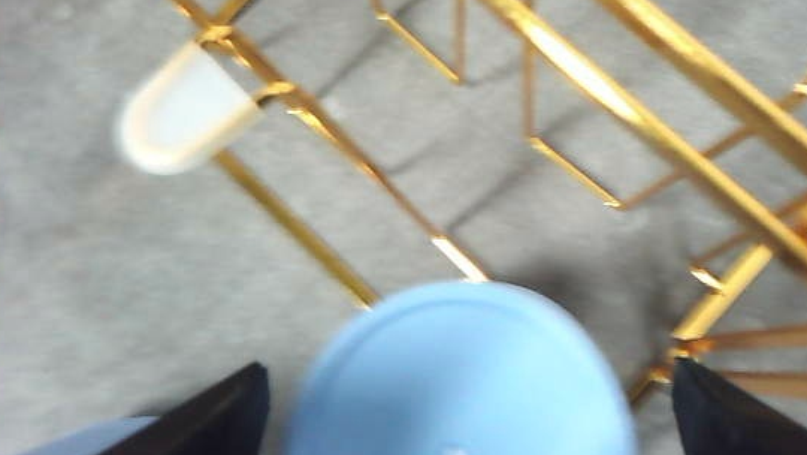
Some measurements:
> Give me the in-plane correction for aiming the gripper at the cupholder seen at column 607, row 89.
18 millimeters right and 55 millimeters up
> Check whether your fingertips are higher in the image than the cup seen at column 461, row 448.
yes
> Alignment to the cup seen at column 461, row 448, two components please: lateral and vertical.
3 millimeters left and 14 millimeters down
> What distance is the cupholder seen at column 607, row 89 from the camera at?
approx. 94 millimeters
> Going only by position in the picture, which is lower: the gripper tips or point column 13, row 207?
the gripper tips
